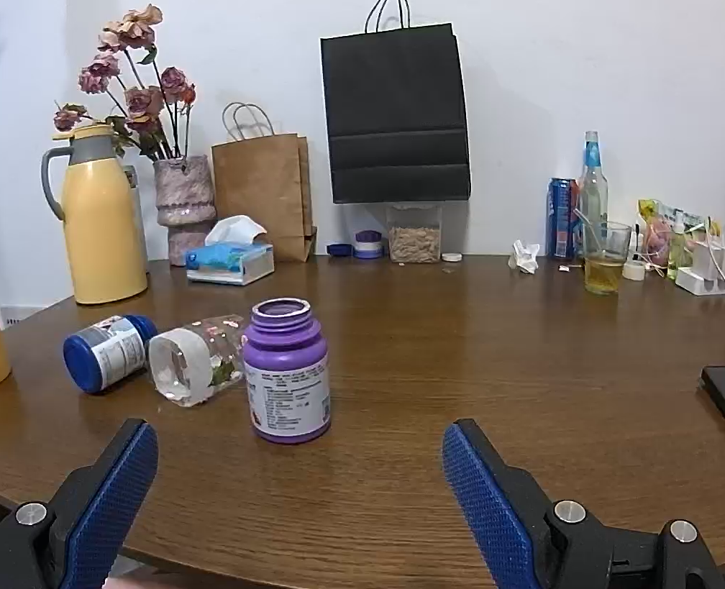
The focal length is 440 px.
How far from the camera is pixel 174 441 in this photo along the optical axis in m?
0.31

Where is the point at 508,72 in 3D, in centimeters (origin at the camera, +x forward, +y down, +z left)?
(77.9, -44.0, -30.6)

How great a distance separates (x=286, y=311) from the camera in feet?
1.03

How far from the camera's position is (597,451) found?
28.1 centimetres

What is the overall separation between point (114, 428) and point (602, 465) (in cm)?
38.5

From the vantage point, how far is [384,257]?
880mm

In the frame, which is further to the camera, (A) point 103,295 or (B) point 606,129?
(B) point 606,129

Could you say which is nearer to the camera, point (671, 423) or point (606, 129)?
point (671, 423)

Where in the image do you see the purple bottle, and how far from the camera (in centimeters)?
[288,372], 29.3 centimeters

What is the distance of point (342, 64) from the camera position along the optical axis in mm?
723

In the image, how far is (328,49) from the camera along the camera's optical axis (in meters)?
0.72

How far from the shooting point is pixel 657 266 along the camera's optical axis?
0.73m

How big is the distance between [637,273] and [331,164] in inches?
23.54

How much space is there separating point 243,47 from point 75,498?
97.7cm

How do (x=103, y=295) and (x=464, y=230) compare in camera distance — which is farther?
(x=464, y=230)

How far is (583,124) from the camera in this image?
0.79 metres

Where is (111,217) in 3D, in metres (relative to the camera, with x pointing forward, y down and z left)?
(0.635, -0.130, 0.408)

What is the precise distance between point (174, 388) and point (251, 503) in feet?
0.53
